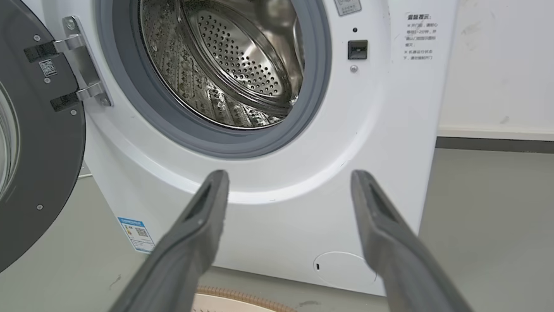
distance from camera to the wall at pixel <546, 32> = 29.9 in.
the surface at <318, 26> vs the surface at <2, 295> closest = The surface at <318, 26>.
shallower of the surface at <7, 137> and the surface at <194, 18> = The surface at <7, 137>.
